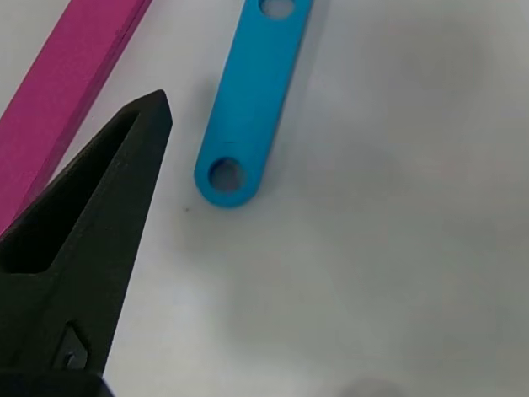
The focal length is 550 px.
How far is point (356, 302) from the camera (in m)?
0.15
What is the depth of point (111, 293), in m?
0.09
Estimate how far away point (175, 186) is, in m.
0.16
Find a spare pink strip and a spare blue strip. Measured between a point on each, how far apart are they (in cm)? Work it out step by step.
Spare pink strip: at (49, 107), depth ≈ 15.2 cm
Spare blue strip: at (275, 13), depth ≈ 16.2 cm
Difference in the image plane ≈ 6.8 cm
Depth difference = 16.2 − 15.2 = 1.0 cm
Total distance = √(difference in the image plane² + depth difference²) = √(6.8² + 1.0²) = 6.9 cm
